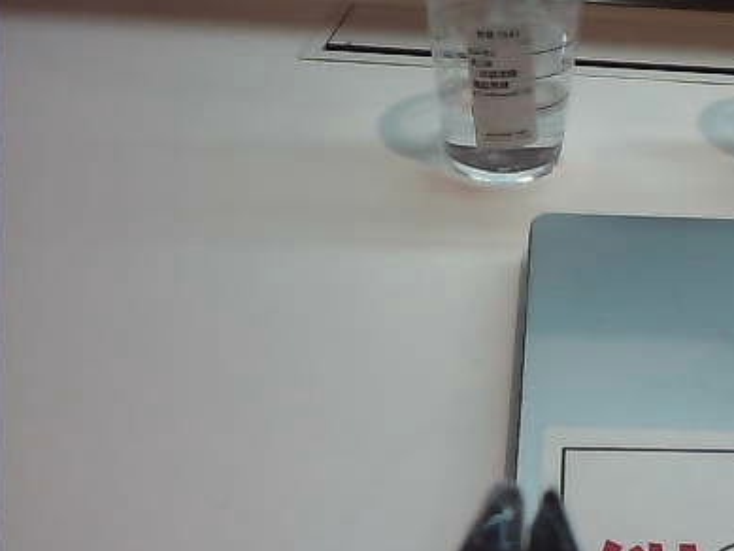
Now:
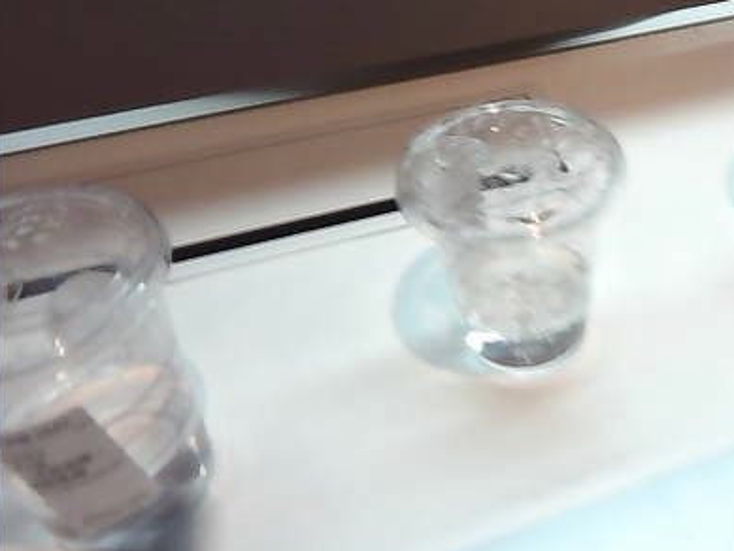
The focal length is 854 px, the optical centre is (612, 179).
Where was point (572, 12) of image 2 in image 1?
out of view
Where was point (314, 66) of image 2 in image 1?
out of view
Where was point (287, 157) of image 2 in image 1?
[627, 31]
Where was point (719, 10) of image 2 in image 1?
out of view
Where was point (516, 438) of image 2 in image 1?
out of view
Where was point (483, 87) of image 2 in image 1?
out of view
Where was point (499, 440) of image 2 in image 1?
out of view
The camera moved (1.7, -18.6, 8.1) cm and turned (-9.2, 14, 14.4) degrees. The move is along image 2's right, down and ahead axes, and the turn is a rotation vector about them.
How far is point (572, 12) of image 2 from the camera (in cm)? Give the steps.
Same point in image 1: out of view, so can't triangulate
Depth ≈ 60.8 cm
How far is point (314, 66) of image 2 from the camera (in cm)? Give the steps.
Same point in image 1: out of view, so can't triangulate
Depth ≈ 56.3 cm
